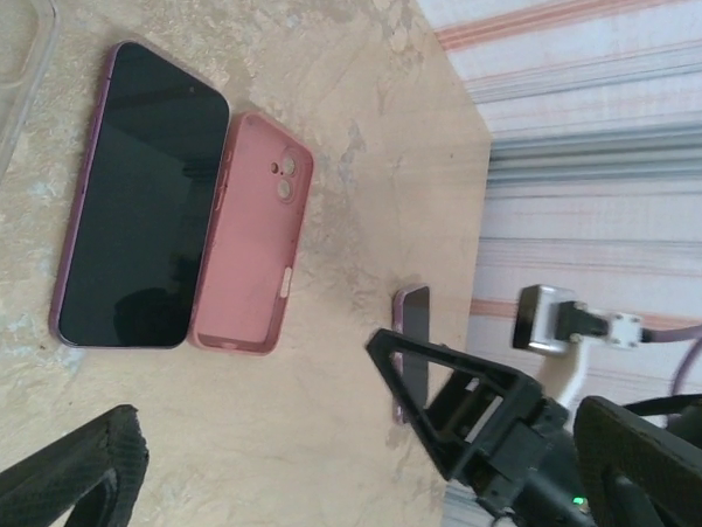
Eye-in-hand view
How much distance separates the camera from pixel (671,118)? The depth is 24 inches.
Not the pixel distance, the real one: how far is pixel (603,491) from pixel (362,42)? Around 16 inches, point to point.
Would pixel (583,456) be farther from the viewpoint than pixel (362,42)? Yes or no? no
